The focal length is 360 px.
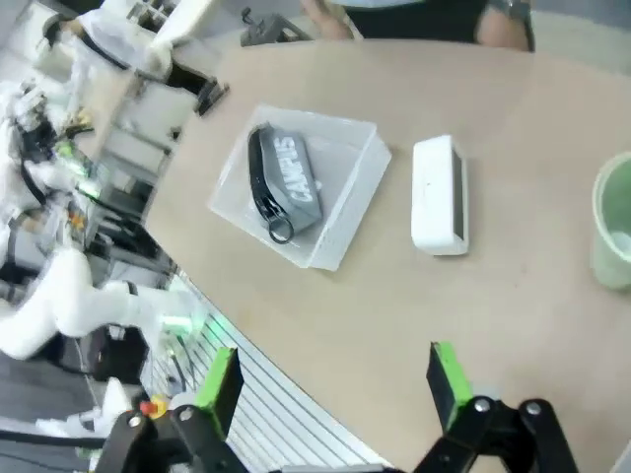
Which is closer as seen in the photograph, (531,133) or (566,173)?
(566,173)

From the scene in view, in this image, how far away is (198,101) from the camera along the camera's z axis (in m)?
0.902

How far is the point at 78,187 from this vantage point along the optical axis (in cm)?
191.4

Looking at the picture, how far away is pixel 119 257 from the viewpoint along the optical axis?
7.491 ft

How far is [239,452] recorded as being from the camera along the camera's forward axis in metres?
0.725

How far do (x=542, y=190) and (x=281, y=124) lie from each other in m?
0.473

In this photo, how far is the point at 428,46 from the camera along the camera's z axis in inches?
20.66

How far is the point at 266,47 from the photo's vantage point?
841mm

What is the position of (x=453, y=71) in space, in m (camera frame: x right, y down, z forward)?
(0.213, -0.271, 0.484)

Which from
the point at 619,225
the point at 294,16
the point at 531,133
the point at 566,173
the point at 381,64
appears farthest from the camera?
the point at 294,16

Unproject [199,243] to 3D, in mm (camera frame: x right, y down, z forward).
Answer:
(-260, -2, 765)

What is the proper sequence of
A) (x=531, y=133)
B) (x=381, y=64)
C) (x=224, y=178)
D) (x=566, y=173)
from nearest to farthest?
(x=566, y=173) → (x=531, y=133) → (x=381, y=64) → (x=224, y=178)

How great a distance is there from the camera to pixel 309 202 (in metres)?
0.545

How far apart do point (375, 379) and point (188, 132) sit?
872 mm

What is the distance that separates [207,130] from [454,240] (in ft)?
2.475

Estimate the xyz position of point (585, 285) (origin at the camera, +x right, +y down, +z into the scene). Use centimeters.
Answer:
(29.2, 4.4, 30.9)

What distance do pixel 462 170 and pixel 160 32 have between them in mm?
2120

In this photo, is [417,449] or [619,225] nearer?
[619,225]

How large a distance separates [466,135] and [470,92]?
0.077 metres

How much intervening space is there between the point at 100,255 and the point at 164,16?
400.0 centimetres

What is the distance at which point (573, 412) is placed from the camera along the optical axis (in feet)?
0.909

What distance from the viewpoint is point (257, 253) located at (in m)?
0.638

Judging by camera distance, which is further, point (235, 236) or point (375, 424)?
point (235, 236)
